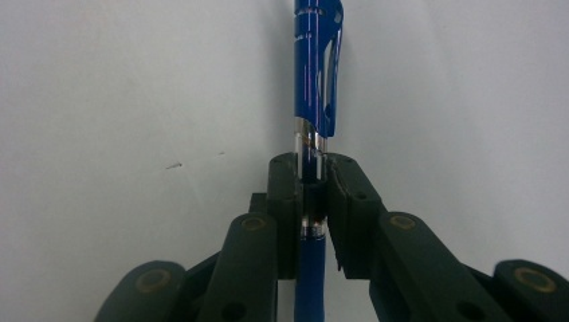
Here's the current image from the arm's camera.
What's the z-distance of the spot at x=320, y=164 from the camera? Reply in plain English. 9.0 cm or so.
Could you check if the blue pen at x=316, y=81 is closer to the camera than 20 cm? Yep
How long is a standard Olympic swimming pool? 50 metres
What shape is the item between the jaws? Long, thin and cylindrical
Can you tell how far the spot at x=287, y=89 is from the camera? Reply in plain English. The spot at x=287, y=89 sits about 11.5 cm away.
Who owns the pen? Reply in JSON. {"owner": null, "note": "can't tell from the photo"}
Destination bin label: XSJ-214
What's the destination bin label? XSJ-214
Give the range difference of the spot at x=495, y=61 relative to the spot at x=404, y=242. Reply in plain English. About 6.2 cm.
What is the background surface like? It is a plain, whitish surface with a few small dark marks.
